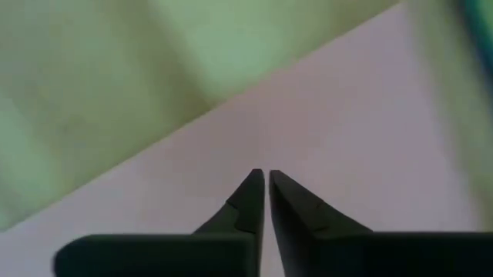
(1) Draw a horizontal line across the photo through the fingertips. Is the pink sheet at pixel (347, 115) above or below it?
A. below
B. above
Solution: B
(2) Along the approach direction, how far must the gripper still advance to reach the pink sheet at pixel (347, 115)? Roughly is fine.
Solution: 0.03 m
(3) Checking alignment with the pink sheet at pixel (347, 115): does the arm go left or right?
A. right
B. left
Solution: A
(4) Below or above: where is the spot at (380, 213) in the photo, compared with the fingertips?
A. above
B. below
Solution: B
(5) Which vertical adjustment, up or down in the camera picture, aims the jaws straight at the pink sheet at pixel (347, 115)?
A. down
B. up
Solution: B
